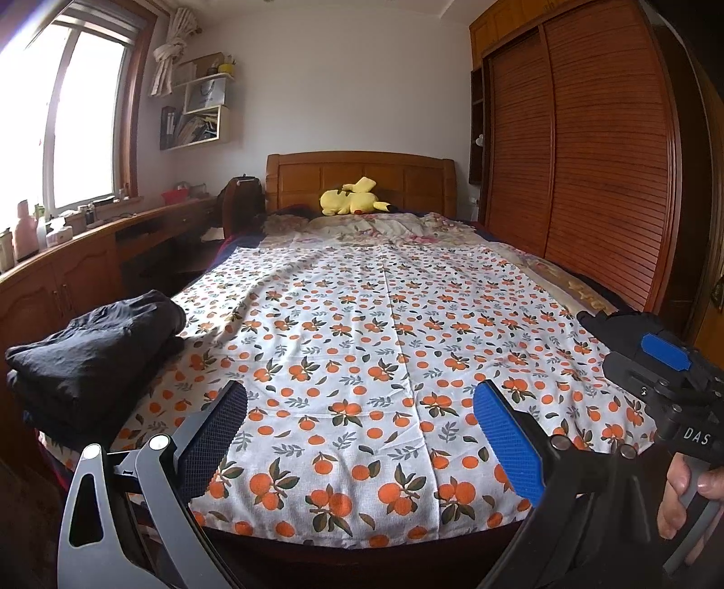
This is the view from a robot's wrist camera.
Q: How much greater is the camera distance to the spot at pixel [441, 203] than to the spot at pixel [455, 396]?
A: Approx. 163.9cm
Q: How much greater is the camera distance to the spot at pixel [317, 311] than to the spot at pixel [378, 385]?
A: Approx. 24.6cm
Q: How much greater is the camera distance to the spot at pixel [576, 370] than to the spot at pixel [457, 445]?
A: Approx. 11.1cm
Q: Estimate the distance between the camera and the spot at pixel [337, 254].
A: Approx. 114.1cm
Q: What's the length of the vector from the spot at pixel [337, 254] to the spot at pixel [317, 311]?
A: Approx. 51.1cm
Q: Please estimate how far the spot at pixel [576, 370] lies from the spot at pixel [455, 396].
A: Approx. 28.2cm
